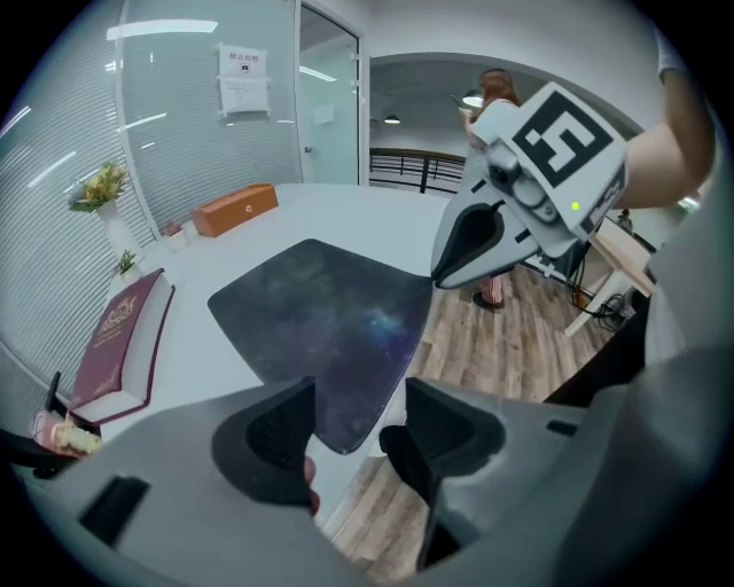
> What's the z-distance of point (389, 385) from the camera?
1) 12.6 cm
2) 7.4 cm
1)
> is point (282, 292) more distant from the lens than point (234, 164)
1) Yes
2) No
2)
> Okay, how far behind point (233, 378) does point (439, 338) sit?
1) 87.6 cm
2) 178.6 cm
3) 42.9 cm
1)
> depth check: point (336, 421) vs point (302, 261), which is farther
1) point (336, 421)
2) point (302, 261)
2)
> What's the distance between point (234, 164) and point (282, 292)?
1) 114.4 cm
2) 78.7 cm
1)
